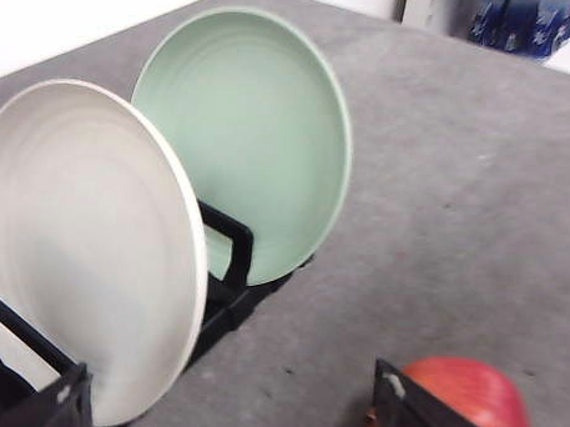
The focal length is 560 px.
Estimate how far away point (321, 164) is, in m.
0.402
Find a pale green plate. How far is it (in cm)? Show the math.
Location: (246, 100)
Edges: (189, 20), (327, 234)
Size in pixels = √((327 − 189)² + (234 − 20)²) = 255 px
Real size ≈ 19.3 cm
Depth = focal length × real size ÷ size in pixels = 560 × 19.3 ÷ 255 = 42.4 cm
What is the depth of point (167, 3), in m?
0.898
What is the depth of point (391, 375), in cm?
11.9
